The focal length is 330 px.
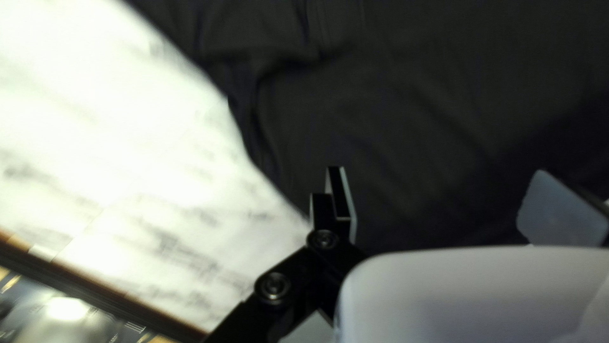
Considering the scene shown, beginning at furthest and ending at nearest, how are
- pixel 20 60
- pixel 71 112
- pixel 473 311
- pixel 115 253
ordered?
pixel 115 253 > pixel 71 112 > pixel 20 60 > pixel 473 311

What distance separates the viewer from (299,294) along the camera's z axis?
0.10 meters

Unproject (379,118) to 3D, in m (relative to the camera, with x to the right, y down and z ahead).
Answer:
(0.081, -0.052, 0.320)

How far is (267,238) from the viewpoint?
38.2 cm

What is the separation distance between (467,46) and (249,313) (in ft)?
1.00

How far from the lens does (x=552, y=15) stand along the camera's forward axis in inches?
11.52

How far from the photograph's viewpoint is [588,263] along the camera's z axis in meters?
0.07

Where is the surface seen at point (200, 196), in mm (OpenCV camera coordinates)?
(-95, 23, 338)

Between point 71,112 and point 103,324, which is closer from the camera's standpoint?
point 71,112

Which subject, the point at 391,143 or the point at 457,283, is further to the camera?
the point at 391,143

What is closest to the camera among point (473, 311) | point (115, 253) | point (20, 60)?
point (473, 311)

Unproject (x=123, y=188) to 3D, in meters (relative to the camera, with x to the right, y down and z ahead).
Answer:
(-0.163, 0.014, 0.319)

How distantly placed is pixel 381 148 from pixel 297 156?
8.7 cm

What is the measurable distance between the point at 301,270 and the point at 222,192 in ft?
0.82

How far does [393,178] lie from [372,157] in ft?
0.14

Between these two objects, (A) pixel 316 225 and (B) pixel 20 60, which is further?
(B) pixel 20 60

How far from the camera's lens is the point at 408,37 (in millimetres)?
283

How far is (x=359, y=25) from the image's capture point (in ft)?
0.86

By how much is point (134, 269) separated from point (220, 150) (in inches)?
7.16

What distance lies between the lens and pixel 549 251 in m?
0.08

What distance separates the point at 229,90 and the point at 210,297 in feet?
0.90

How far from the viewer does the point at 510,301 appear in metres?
0.07

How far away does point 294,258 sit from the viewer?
0.11 metres
